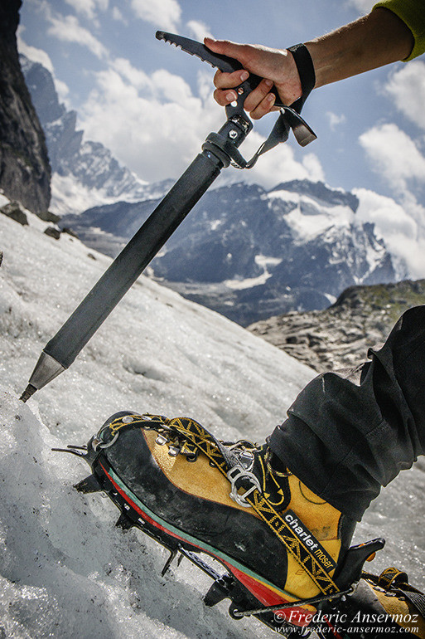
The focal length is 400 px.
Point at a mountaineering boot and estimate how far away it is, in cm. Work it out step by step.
Location: (229, 507)
Edge pixels: (97, 435), (355, 579)
Size in pixels = √((355 - 97)² + (579 - 435)²) = 295 px
Actual size ≈ 29.2 cm
Distance from the camera = focal length · actual size / size in pixels = 400 · 29.2 / 295 = 39.6 cm
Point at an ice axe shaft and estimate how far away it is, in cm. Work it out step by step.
Location: (162, 218)
Edge pixels: (26, 400), (259, 79)
Size in pixels = √((259 - 26)² + (400 - 79)²) = 397 px
Actual size ≈ 40.6 cm
Distance from the camera = focal length · actual size / size in pixels = 400 · 40.6 / 397 = 40.9 cm
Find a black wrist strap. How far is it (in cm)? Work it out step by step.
Location: (303, 73)
Edge pixels: (300, 112), (301, 43)
Size in pixels = √((301 - 300)² + (112 - 43)²) = 69 px
Actual size ≈ 7.4 cm
Distance from the camera = focal length · actual size / size in pixels = 400 · 7.4 / 69 = 42.9 cm
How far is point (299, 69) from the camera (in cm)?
42.8
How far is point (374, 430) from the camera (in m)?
0.390
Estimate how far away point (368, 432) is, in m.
0.392
